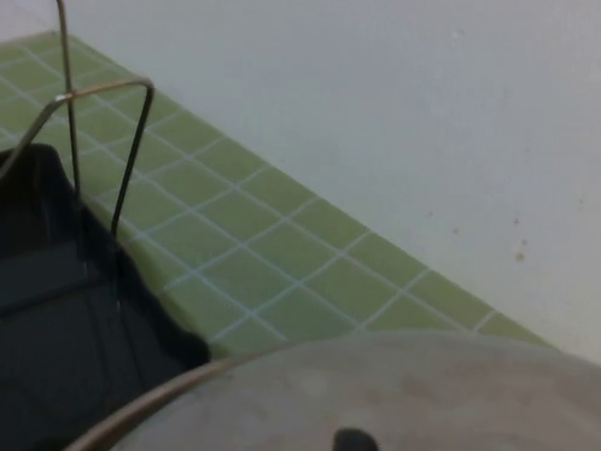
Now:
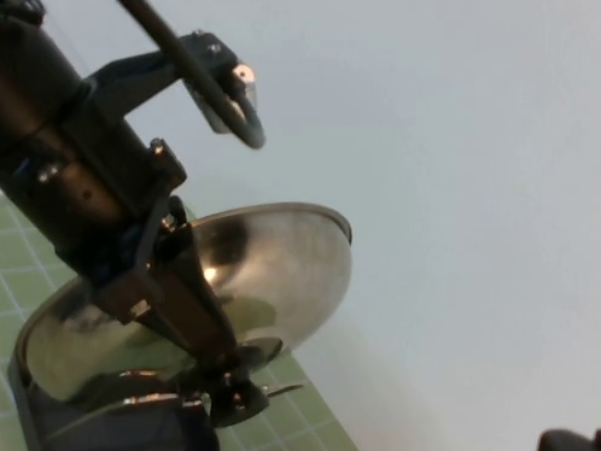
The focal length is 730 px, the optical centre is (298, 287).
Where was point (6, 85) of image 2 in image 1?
moved
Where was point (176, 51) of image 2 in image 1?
moved
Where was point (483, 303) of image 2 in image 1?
out of view
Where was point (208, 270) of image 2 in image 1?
out of view
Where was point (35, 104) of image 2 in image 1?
moved
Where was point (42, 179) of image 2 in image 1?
moved
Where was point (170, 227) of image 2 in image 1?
moved
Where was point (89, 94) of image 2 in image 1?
moved
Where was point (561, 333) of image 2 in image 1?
out of view
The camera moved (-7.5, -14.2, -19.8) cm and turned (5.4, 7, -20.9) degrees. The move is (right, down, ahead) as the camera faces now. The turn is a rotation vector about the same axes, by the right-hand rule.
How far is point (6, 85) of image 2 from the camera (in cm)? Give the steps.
Same point in image 1: it moved, so can't triangulate
Depth by eye ~ 26.9 cm
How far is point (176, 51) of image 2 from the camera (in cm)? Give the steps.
Same point in image 1: it moved, so can't triangulate
Depth by eye ~ 30.6 cm
